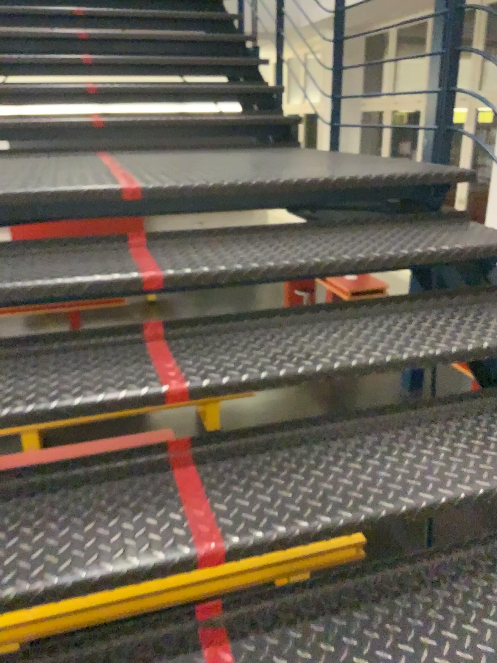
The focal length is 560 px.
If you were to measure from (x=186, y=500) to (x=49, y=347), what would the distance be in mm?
555

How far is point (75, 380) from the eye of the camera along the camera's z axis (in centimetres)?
121

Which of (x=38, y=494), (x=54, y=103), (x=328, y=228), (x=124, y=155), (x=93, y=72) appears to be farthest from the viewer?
(x=93, y=72)

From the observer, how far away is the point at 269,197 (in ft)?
5.94

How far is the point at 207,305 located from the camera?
1.56 m

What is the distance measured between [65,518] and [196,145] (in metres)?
2.35

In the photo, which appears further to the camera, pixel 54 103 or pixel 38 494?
pixel 54 103

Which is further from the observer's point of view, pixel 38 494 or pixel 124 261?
pixel 124 261

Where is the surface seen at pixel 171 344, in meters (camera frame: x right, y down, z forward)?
(-0.19, 0.05, 1.37)

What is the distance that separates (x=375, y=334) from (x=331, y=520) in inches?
21.5

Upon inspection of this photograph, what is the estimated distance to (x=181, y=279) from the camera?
1402 mm

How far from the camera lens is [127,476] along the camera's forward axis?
3.79ft

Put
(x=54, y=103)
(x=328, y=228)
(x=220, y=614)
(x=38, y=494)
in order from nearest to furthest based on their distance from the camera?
(x=220, y=614)
(x=38, y=494)
(x=328, y=228)
(x=54, y=103)

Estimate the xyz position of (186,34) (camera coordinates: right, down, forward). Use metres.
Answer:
(-0.41, -1.94, 3.72)

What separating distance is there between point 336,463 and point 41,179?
1.53m

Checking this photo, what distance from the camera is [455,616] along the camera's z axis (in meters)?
1.03

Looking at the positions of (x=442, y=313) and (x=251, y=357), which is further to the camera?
(x=442, y=313)

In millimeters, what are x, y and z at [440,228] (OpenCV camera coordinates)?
(612, -306, 1773)

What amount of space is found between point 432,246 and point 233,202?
2.07 ft

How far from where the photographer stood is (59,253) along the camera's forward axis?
155 centimetres

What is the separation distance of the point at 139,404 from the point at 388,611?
0.62 meters

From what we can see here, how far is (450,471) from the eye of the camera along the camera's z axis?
1.18m

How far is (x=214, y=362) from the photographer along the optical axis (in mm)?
1287
